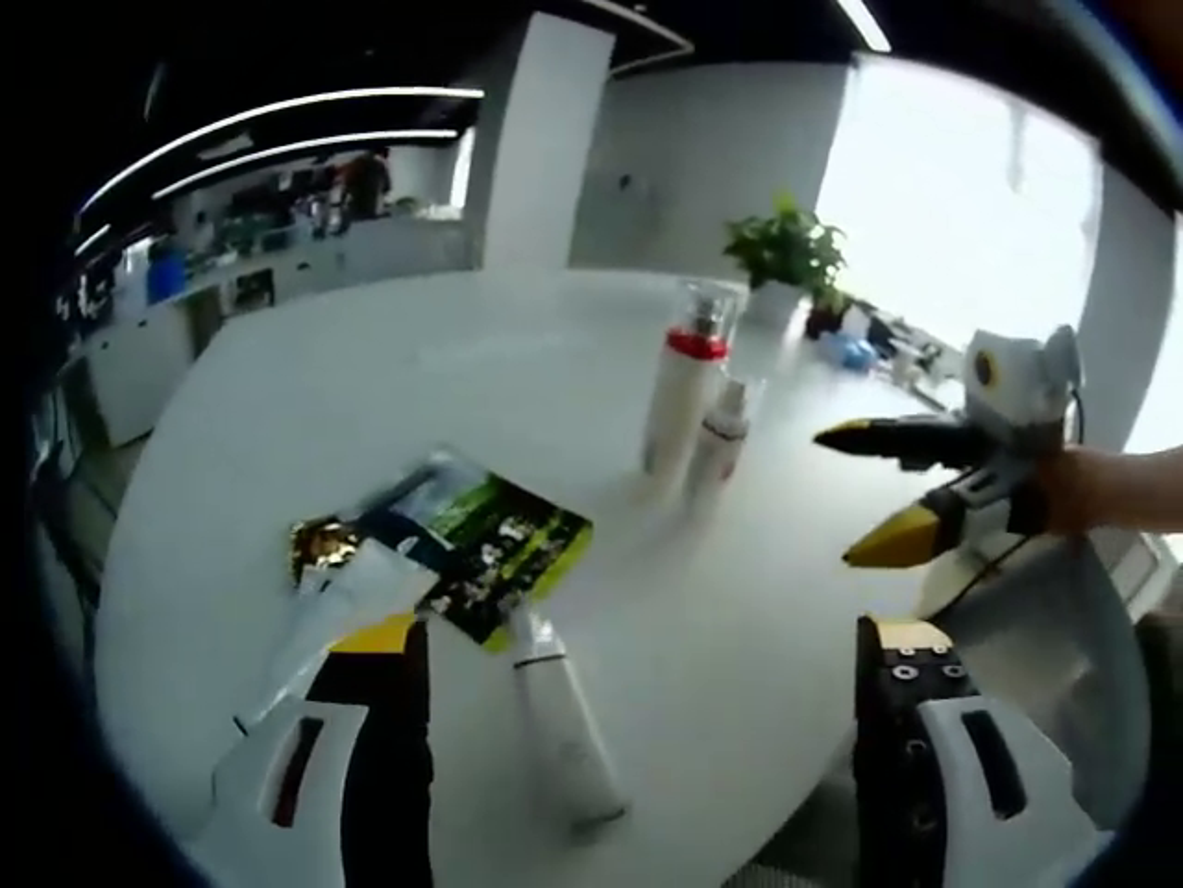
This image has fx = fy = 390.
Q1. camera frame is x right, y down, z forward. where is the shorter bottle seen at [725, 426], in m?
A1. [0.063, -0.019, 0.250]

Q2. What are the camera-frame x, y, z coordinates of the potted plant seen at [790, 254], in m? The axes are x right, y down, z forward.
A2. [0.404, -0.506, 0.833]

